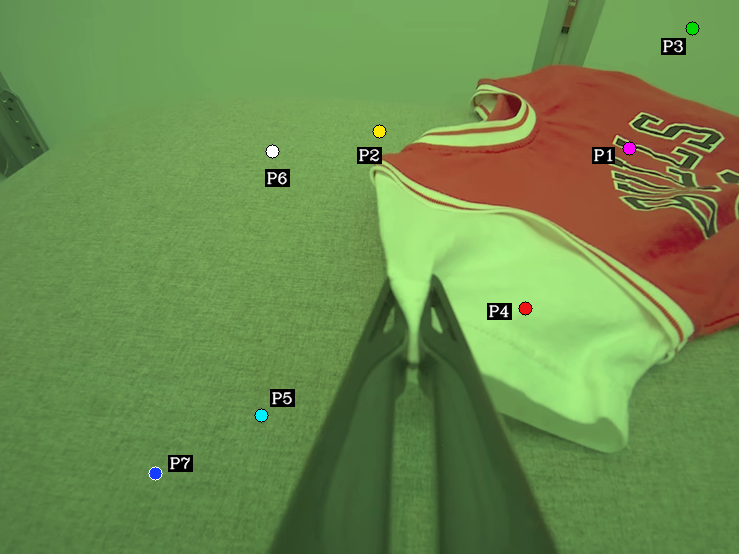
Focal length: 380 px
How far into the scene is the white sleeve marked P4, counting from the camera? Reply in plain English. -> 5.5 inches from the camera.
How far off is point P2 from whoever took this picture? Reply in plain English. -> Looks like 11.8 inches.
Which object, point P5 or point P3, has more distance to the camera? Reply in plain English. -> Point P3 is more distant.
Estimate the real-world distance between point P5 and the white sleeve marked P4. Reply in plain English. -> Just about 4.2 inches.
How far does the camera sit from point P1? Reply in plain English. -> It's 10.4 inches away.
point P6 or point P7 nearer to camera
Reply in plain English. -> Pretty sure it's point P7.
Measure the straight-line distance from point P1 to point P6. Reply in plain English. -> I get 10.5 inches.
